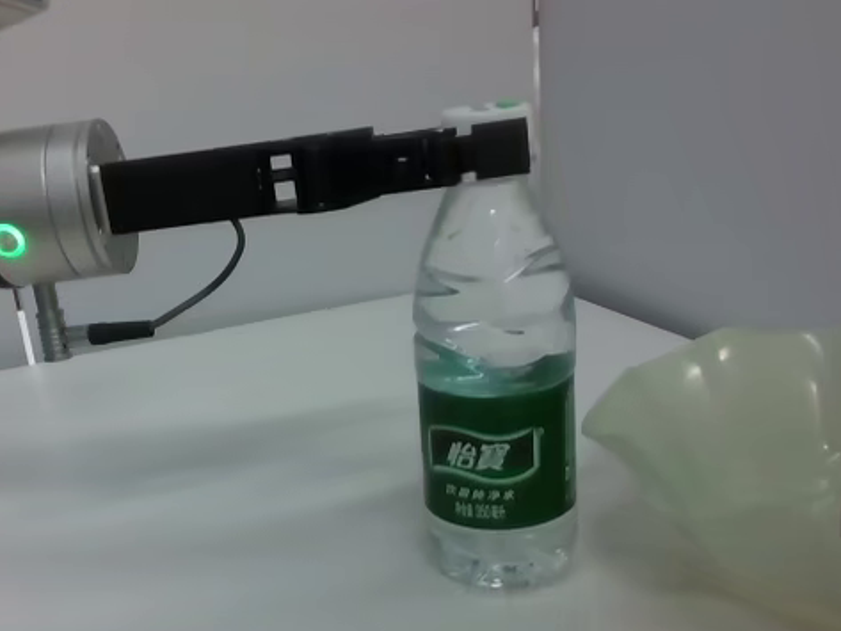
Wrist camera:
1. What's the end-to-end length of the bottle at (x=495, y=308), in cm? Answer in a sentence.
End to end, the bottle at (x=495, y=308) spans about 15.3 centimetres.
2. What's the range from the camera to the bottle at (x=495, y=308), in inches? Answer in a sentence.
The distance from the camera to the bottle at (x=495, y=308) is 14.7 inches.
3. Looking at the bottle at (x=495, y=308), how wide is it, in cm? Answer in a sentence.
The real width of the bottle at (x=495, y=308) is roughly 5.5 centimetres.
